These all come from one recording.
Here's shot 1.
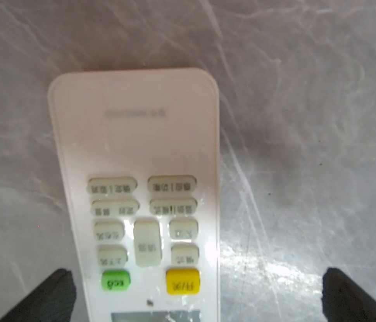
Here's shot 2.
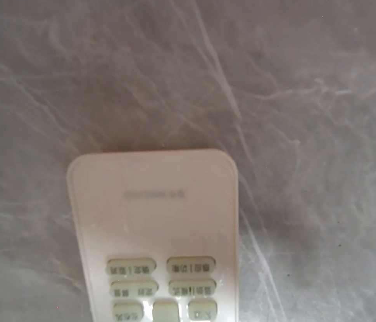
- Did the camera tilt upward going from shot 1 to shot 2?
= yes
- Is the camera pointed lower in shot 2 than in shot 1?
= no
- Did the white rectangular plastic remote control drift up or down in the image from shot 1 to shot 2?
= down
